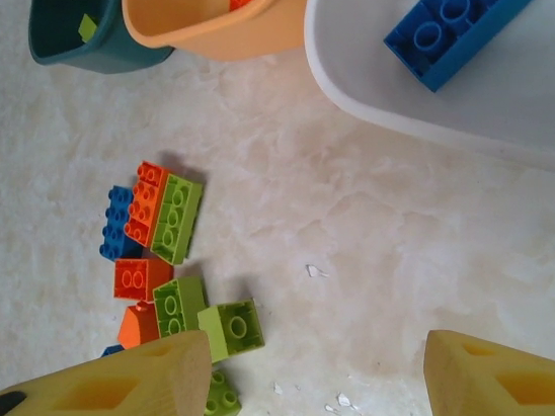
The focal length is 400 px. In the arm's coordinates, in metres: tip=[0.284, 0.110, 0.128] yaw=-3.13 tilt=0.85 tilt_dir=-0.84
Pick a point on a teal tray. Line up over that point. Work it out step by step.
Teal tray: pixel (61, 28)
Where the gripper would land: (464, 304)
Offset right in the picture ≈ -0.346 m
Offset up in the picture ≈ 0.241 m
Picture right, in the arm's axes = (cos(yaw), sin(yaw)) = (cos(-3.13), sin(-3.13)) = (-1.000, -0.012)
Picture up, in the arm's axes = (-sin(yaw), cos(yaw)) = (0.012, -1.000)
Move = offset right * picture right + offset up * picture up = -0.346 * (-1.000, -0.012) + 0.241 * (0.012, -1.000) = (0.349, -0.237) m
Target = tip + move = (0.284, 0.110) + (0.349, -0.237) = (0.633, -0.127) m
Length of the move = sqrt(0.349^2 + (-0.237)^2) = 0.422 m
Lined up to begin with (within 0.02 m)? 0.422 >= 0.02, so no
